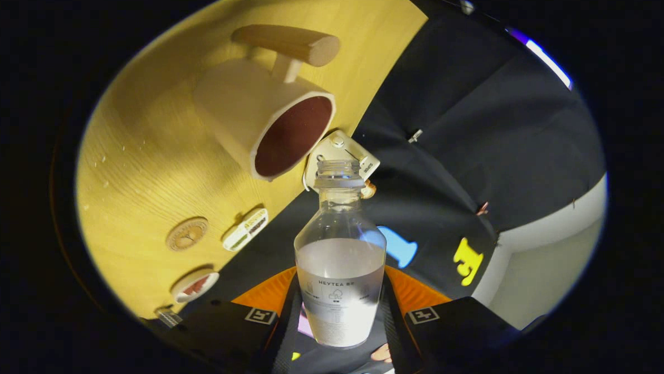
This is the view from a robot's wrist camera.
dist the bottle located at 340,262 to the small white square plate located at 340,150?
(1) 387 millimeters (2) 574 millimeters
(1) 387 millimeters
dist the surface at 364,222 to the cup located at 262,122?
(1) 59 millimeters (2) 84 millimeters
(2) 84 millimeters
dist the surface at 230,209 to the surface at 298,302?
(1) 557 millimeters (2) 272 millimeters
(2) 272 millimeters
